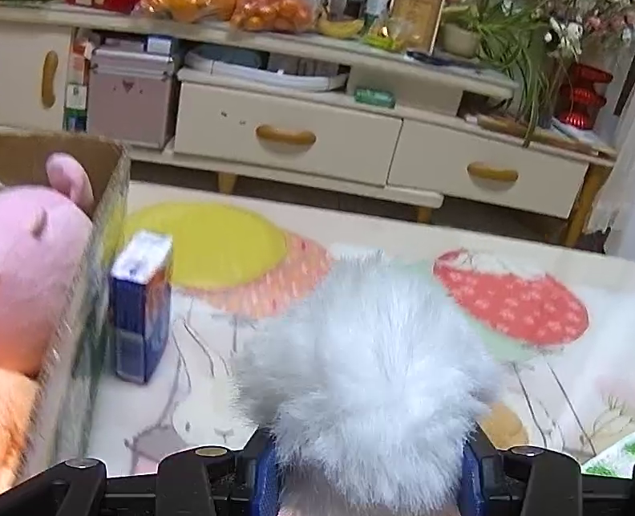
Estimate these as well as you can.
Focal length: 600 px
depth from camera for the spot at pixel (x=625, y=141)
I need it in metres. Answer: It's 1.383 metres away.
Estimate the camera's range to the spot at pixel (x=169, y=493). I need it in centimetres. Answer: I'd estimate 8.9 centimetres.
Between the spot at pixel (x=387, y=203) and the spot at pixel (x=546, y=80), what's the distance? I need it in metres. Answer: 0.516 metres or so.
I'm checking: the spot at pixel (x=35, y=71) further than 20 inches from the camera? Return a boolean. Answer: True
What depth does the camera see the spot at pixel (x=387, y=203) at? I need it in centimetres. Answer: The spot at pixel (x=387, y=203) sits about 149.2 centimetres away.
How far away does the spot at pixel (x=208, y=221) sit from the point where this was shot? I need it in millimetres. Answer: The camera is 475 millimetres from the spot at pixel (x=208, y=221).
